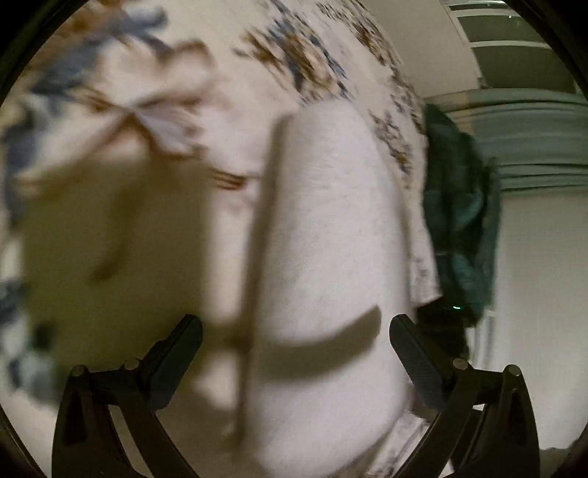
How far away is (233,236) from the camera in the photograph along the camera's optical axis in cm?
11.0

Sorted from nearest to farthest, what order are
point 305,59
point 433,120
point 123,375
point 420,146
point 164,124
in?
point 123,375
point 164,124
point 305,59
point 420,146
point 433,120

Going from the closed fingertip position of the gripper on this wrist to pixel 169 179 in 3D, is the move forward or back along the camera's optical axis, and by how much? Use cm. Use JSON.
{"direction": "back", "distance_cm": 4.7}

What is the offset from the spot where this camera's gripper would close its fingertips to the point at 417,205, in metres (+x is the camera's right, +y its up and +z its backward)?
(0.305, 0.146, -0.374)

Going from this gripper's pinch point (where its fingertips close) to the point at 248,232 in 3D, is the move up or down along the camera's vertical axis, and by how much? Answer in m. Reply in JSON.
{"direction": "up", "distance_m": 0.044}

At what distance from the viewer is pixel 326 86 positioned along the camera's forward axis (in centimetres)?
18.9

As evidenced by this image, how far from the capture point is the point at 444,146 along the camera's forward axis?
641 mm

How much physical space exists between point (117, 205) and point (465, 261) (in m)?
0.86

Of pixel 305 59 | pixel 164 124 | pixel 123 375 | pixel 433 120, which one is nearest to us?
pixel 123 375

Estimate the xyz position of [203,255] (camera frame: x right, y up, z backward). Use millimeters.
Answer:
(-43, -3, -98)

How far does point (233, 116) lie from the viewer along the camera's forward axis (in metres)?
0.10

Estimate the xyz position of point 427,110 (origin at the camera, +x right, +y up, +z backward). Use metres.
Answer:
(0.653, 0.696, -0.826)

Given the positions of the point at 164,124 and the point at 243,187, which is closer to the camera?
the point at 164,124

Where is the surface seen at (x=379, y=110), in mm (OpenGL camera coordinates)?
(158, 266, -349)

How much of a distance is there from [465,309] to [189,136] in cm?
117.5

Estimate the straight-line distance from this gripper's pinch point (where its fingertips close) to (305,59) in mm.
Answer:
227

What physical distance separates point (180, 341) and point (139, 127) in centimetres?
9.2

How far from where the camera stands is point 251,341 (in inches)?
4.62

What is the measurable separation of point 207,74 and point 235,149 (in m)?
0.05

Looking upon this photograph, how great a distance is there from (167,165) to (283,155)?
7.3 cm

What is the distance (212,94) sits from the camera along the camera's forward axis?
0.309ft

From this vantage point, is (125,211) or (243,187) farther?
(243,187)

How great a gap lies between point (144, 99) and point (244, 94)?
6.2 centimetres

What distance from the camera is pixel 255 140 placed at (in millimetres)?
117

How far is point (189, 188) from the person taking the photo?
9.0 cm

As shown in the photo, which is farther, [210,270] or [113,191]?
[210,270]

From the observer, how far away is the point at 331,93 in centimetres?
19.5
